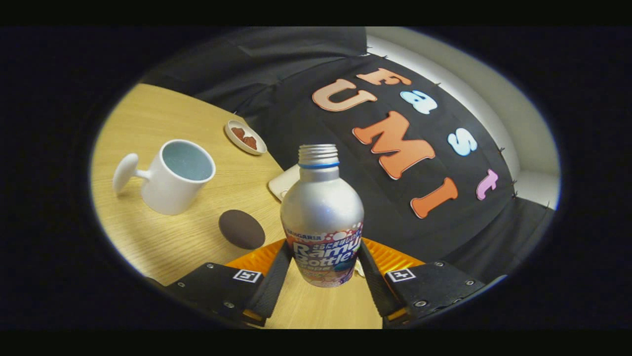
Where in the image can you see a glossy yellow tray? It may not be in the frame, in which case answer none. none
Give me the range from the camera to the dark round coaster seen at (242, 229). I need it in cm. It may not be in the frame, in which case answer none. 26.0 cm.
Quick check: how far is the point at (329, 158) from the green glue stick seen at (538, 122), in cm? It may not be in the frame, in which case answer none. none
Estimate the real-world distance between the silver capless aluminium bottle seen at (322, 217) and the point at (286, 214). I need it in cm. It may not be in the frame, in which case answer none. 2.8 cm.
